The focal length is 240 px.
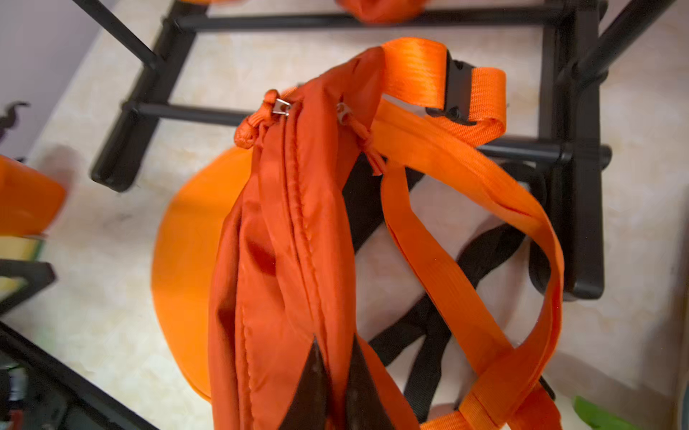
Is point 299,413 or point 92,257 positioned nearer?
point 299,413

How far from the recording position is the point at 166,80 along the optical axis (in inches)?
15.77

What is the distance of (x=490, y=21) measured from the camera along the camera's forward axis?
30.2cm

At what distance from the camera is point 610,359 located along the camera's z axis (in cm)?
19.8

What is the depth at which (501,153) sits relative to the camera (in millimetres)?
233

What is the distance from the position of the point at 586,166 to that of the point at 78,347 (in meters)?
0.595

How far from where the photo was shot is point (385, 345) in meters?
0.232

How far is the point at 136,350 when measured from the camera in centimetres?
29.5

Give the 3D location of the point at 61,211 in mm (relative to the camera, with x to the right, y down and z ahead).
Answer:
(-446, 8, 391)

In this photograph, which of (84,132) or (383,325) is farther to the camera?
(84,132)

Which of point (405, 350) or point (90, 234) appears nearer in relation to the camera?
point (405, 350)

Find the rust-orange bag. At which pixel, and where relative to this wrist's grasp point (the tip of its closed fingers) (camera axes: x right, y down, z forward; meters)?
(283, 261), offset (-0.022, -0.030, 0.001)

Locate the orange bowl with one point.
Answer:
(26, 200)

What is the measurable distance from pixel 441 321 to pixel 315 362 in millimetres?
199

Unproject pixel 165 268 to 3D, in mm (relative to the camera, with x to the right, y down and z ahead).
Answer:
(-191, 65, 272)

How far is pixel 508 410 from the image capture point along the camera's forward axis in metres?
0.172

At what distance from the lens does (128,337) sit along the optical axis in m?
0.302

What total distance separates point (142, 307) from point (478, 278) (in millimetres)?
397

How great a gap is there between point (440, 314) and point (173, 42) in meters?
0.546
